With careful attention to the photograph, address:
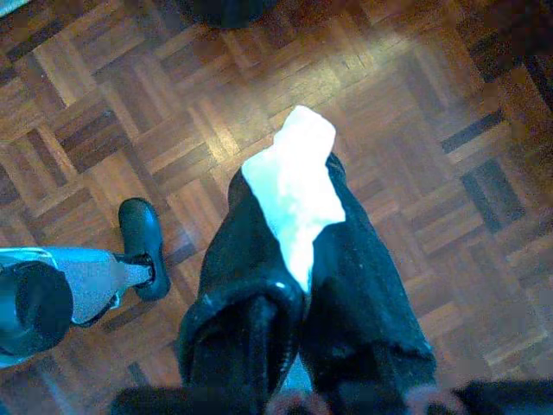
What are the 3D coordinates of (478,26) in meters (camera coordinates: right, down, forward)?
(0.382, -0.329, 0.637)

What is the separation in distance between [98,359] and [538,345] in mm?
887

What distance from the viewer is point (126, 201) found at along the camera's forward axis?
2.218ft

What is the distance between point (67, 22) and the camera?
0.657m

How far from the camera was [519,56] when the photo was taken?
2.101ft

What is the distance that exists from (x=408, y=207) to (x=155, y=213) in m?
0.495

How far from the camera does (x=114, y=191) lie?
679mm

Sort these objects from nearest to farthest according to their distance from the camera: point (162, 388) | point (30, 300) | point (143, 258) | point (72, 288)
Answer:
point (162, 388), point (30, 300), point (72, 288), point (143, 258)

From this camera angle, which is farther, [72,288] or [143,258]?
[143,258]

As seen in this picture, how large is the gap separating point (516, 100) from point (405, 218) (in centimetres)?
30.1

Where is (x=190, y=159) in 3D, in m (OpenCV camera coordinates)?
(-0.158, -0.086, 0.671)

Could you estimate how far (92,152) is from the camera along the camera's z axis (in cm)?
67.8

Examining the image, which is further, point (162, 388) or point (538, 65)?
point (538, 65)

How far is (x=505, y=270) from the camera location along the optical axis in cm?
67.9

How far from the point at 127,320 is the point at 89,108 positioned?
0.424 metres

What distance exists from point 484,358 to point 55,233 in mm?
893

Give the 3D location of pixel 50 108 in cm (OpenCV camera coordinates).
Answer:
(-43.2, -18.7, 67.8)

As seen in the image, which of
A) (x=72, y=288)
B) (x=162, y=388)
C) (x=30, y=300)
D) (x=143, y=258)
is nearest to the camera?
(x=162, y=388)

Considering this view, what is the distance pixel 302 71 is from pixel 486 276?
537 mm

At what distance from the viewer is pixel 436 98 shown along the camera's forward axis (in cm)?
64.7

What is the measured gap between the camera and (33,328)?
0.288 metres

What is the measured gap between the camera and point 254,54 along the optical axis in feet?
2.119

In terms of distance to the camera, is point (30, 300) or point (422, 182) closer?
point (30, 300)
